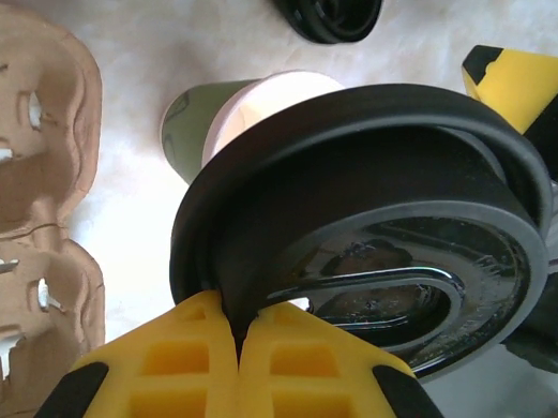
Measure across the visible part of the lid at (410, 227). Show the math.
Actual span ≈ 7.1 cm
Edges: (197, 179), (546, 258)
Span in the image = √((546 − 197)² + (258 − 179)²) = 358 px
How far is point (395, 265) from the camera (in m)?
0.08
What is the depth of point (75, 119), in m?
0.21
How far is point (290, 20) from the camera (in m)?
0.28
